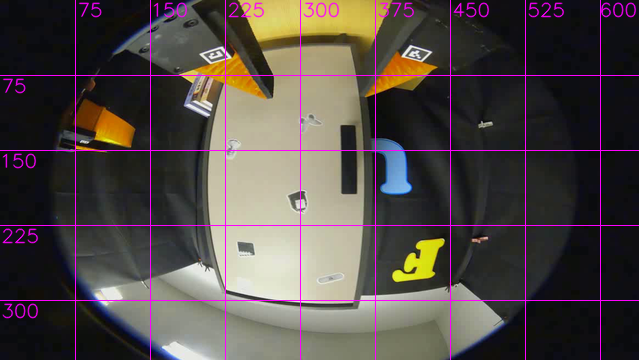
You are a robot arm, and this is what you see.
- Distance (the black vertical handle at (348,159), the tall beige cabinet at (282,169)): 13.1 cm.
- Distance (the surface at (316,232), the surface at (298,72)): 41.7 cm.
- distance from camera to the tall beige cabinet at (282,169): 34.5 cm.
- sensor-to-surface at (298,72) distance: 34.9 cm.
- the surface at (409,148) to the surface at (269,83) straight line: 84.6 cm.
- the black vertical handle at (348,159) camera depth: 31.8 cm.
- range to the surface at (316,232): 34.6 cm.
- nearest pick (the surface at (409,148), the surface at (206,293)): The surface at (409,148).
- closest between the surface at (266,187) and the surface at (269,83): The surface at (269,83).
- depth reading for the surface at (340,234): 34.7 cm.
